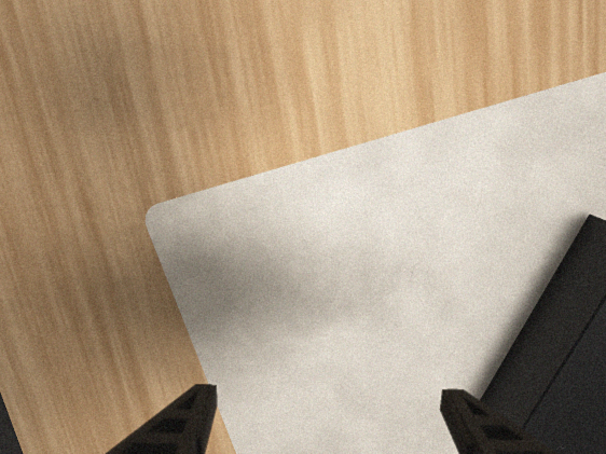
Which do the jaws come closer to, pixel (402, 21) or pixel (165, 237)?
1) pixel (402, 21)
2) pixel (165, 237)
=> 2
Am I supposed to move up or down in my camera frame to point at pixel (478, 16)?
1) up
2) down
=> 1
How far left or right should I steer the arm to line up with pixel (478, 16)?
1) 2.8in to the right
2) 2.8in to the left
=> 1
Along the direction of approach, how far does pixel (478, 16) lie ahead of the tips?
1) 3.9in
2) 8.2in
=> 1
